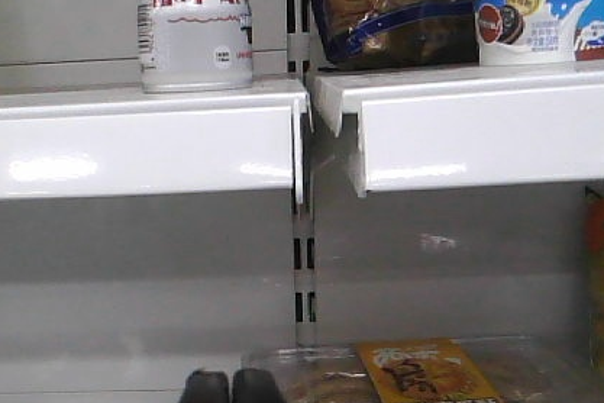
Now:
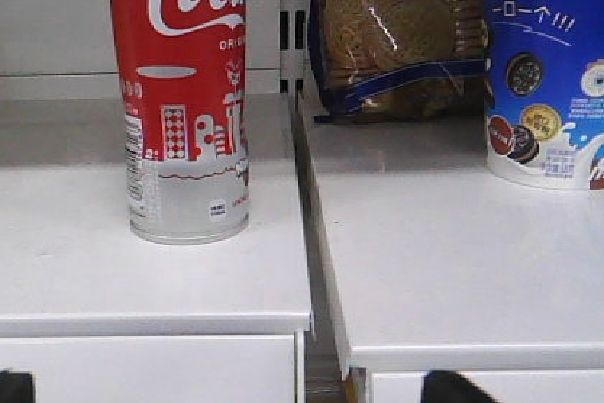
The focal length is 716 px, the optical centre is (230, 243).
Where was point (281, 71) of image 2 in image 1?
[289, 53]
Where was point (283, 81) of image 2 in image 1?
[290, 63]
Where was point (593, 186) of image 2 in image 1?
[578, 57]
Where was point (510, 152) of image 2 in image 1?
[499, 36]
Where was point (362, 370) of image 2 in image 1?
[354, 115]
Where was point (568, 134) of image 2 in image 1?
[549, 4]
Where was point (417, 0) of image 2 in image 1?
out of view
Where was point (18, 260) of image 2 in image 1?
[36, 98]
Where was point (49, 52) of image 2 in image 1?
[73, 41]
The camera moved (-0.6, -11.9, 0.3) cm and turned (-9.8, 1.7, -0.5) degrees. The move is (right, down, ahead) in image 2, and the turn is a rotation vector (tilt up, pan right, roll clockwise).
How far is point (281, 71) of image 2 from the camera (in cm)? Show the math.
In image 1: (289, 53)
Lens distortion: small
With the camera's turn undone = (289, 53) rotated by (9.8, -1.7, 0.5) degrees = (273, -85)
Parallax in y = -85 − 71 = -156 px
Pixels from centre = -85 − 243 = -328 px
Depth = (focal length × move down − pixels from centre × move ahead) ÷ parallax = (716 × (-11.9) − (-328) × 0.3) ÷ (-156) = (-8520.4 − (-98.4)) ÷ (-156) = -8422 ÷ (-156) = 54.0 cm
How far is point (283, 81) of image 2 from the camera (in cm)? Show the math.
In image 1: (290, 63)
Lens distortion: small
With the camera's turn undone = (290, 63) rotated by (9.8, -1.7, 0.5) degrees = (274, -73)
Parallax in y = -73 − 81 = -154 px
Pixels from centre = -73 − 243 = -316 px
Depth = (focal length × move down − pixels from centre × move ahead) ÷ parallax = (716 × (-11.9) − (-316) × 0.3) ÷ (-154) = (-8520.4 − (-94.8)) ÷ (-154) = -8425.6 ÷ (-154) = 54.7 cm
